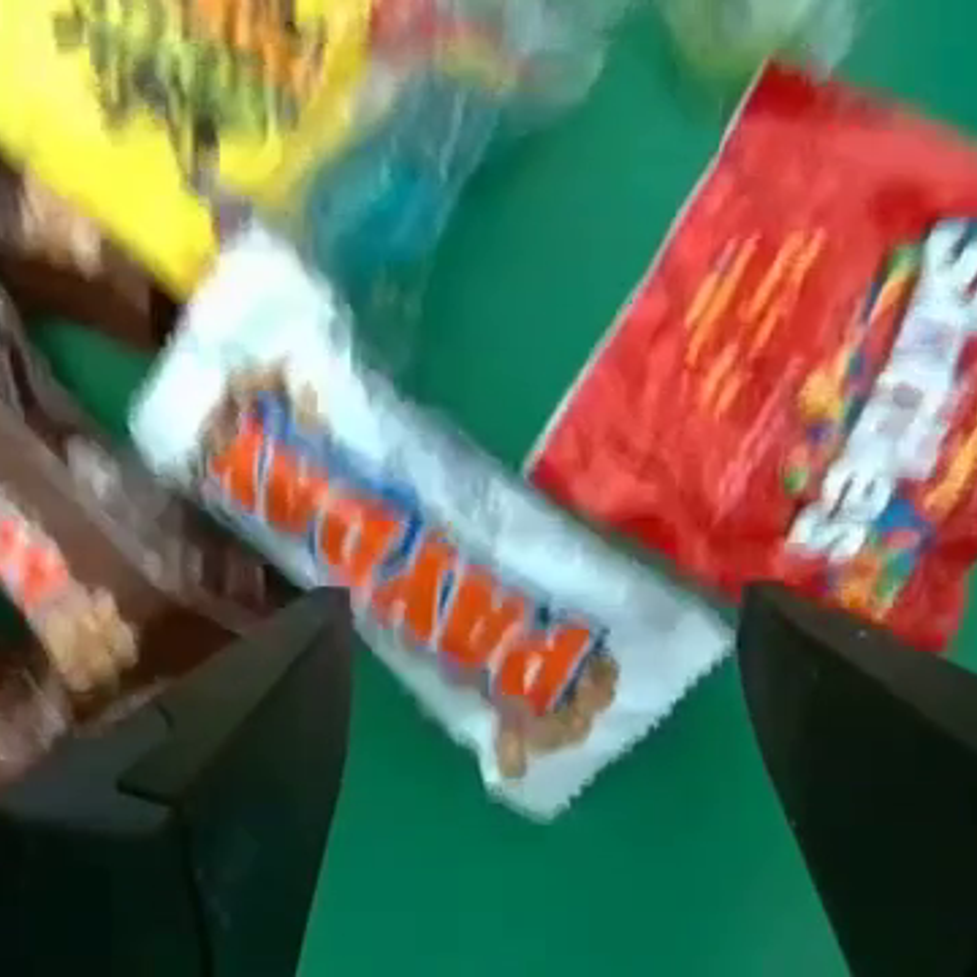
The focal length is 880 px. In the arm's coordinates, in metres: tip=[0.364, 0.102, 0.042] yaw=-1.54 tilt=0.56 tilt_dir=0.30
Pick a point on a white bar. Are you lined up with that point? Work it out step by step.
White bar: pixel (403, 554)
Spot straight below the gripper: (552, 638)
Error right in the picture ≈ -0.023 m
Error up in the picture ≈ 0.014 m
Picture right, in the arm's axes = (cos(yaw), sin(yaw)) = (cos(-1.54), sin(-1.54)) = (0.031, -1.000)
Picture up, in the arm's axes = (-sin(yaw), cos(yaw)) = (1.000, 0.031)
Move = error right · picture right + error up · picture up = -0.023 · (0.031, -1.000) + 0.014 · (1.000, 0.031) = (0.013, 0.023) m
Target = tip + move = (0.364, 0.102) + (0.013, 0.023) = (0.377, 0.125) m
Length of the move = √(0.013² + 0.023²) = 0.026 m
Lined up (within 0.02 m)? 0.026 ≥ 0.02, so no
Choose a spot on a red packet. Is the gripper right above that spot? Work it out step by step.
Red packet: pixel (867, 354)
Spot straight below the gripper: (552, 638)
Error right in the picture ≈ 0.052 m
Error up in the picture ≈ 0.046 m
Picture right, in the arm's axes = (cos(yaw), sin(yaw)) = (cos(-1.54), sin(-1.54)) = (0.031, -1.000)
Picture up, in the arm's axes = (-sin(yaw), cos(yaw)) = (1.000, 0.031)
Move = error right · picture right + error up · picture up = 0.052 · (0.031, -1.000) + 0.046 · (1.000, 0.031) = (0.048, -0.051) m
Target = tip + move = (0.364, 0.102) + (0.048, -0.051) = (0.412, 0.051) m
Length of the move = √(0.048² + (-0.051)²) = 0.070 m
Lined up (within 0.02 m)? 0.070 ≥ 0.02, so no
